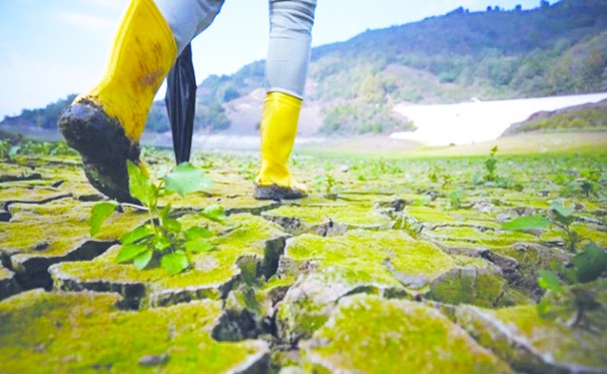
The muddy yellow boot at (278, 148): how long?
about 271 mm

Could a parallel gripper set to 310 mm close around the small green plant at (161, 221)?
yes

Let's figure out how wide the green leaf at (187, 179) is.
about 46 mm

